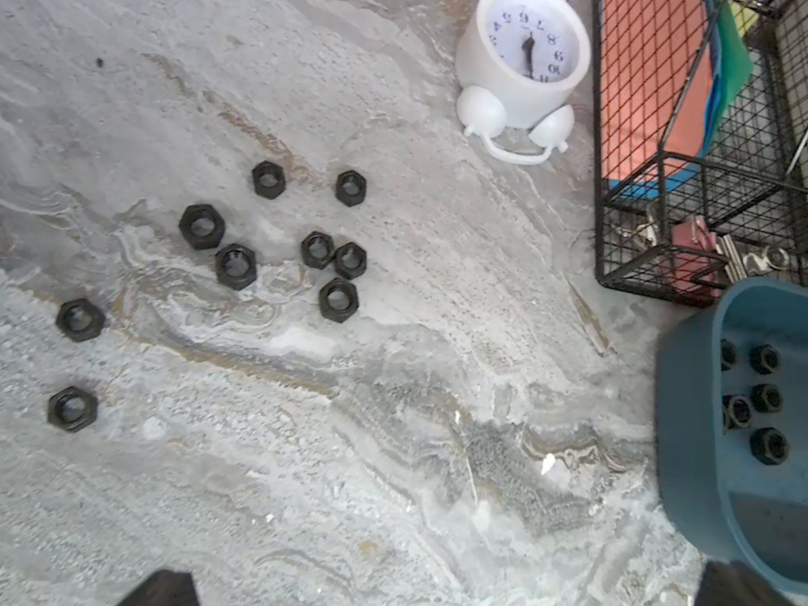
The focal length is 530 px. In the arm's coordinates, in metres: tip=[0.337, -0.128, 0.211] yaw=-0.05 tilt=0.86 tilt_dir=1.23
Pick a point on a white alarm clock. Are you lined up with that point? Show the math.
White alarm clock: at (523, 48)
Spot straight below the gripper: (327, 519)
Error right in the picture ≈ 0.108 m
Error up in the picture ≈ 0.280 m
Picture right, in the arm's axes = (cos(yaw), sin(yaw)) = (cos(-0.05), sin(-0.05)) = (0.999, -0.050)
Picture up, in the arm's axes = (-sin(yaw), cos(yaw)) = (0.050, 0.999)
Move = error right × picture right + error up × picture up = 0.108 × (0.999, -0.050) + 0.280 × (0.050, 0.999) = (0.122, 0.274) m
Target = tip + move = (0.337, -0.128) + (0.122, 0.274) = (0.459, 0.146) m
Length of the move = √(0.122² + 0.274²) = 0.300 m
Lined up (within 0.02 m)? 0.300 ≥ 0.02, so no
